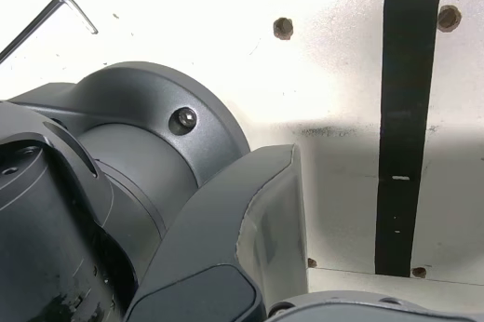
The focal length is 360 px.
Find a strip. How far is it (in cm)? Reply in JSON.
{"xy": [406, 126], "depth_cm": 16.2}
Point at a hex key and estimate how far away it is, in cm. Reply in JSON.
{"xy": [43, 18], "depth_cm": 16.9}
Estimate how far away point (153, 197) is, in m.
0.145
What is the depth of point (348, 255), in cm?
21.2
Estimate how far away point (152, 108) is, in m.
0.162
